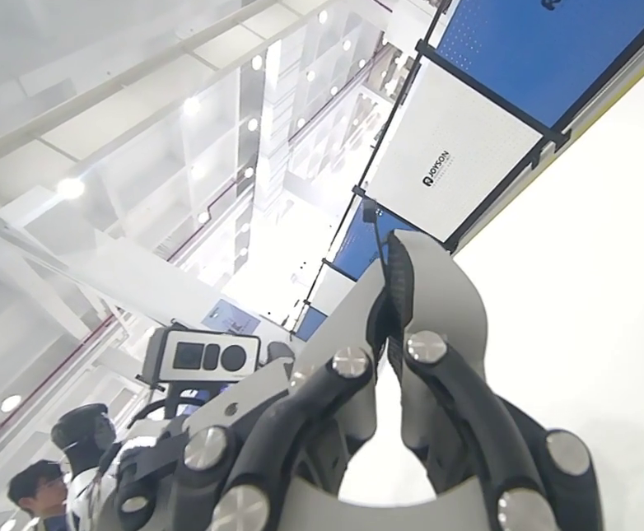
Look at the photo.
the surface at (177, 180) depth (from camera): 4.947 metres
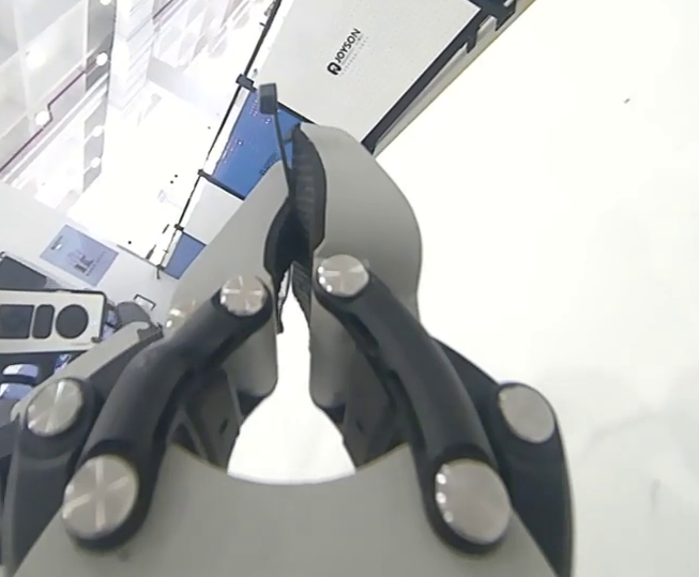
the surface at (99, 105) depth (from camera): 4.954 metres
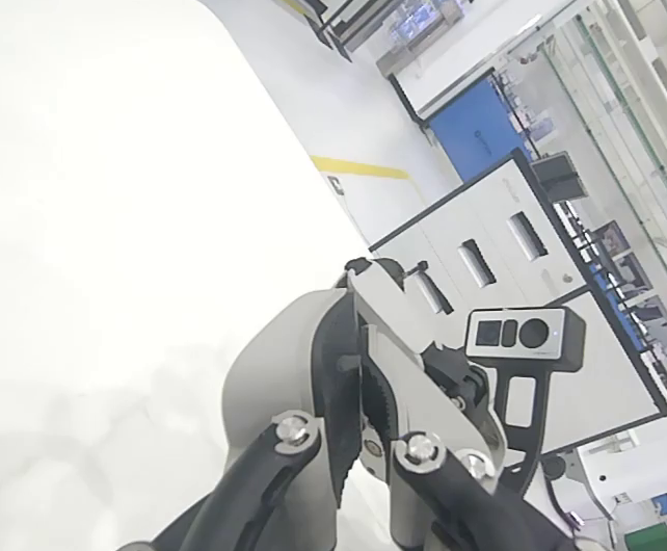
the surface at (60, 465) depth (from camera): 0.200 metres
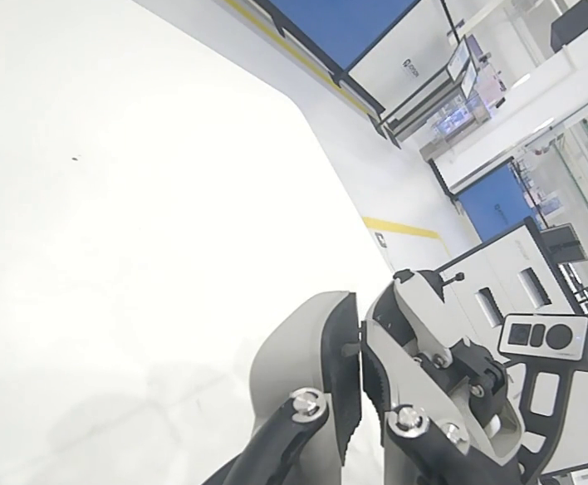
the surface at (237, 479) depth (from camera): 0.069 metres
